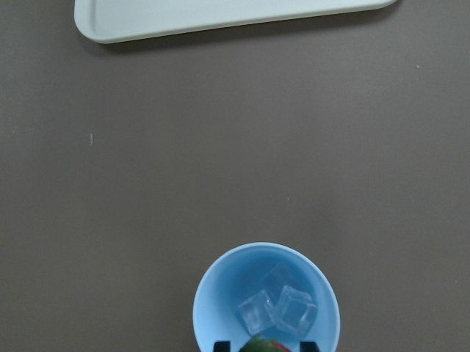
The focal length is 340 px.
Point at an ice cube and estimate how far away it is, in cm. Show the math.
Location: (277, 278)
Opposite edges: (266, 291), (289, 273)
Size in pixels = sqrt((289 - 266)**2 + (291 - 273)**2) = 29 px
Physical size ~ 2.2 cm
Distance from the camera = focal length * physical size / size in pixels = 340 * 2.2 / 29 = 25.8 cm
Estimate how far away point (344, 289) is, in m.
0.252
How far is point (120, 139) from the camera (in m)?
0.304
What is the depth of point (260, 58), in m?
0.299
